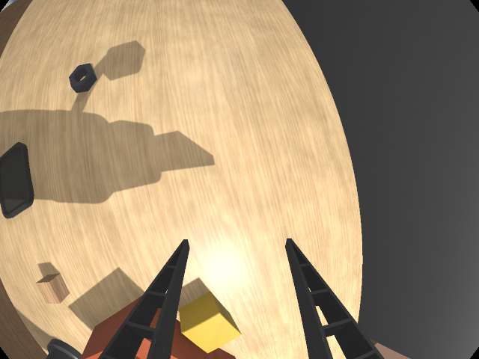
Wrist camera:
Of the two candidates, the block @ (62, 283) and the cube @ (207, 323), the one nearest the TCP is the cube.
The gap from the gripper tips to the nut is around 31.3 centimeters.
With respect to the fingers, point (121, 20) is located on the left.
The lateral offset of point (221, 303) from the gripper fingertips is 2.5 centimeters left.
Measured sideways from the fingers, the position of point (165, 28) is 12.3 centimeters left.
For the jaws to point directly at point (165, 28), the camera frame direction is up.
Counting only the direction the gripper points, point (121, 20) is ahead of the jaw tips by 20.6 centimeters.
